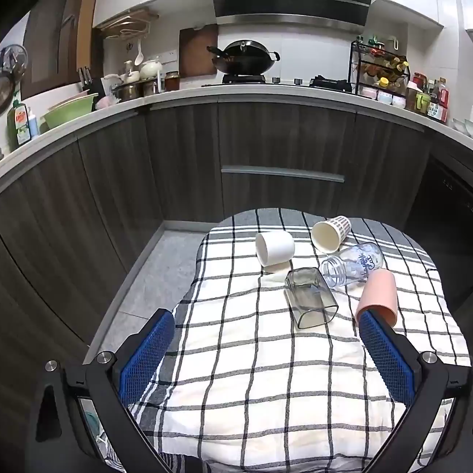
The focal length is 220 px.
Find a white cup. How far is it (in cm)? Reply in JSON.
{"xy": [274, 247], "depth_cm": 42.8}
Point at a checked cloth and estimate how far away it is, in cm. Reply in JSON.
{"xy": [246, 391], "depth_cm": 27.1}
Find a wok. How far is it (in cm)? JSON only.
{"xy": [243, 56], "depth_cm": 77.0}
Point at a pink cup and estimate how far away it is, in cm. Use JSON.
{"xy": [379, 293], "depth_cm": 33.5}
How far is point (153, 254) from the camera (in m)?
1.172
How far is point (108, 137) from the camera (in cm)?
64.5
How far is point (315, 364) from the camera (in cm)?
30.7
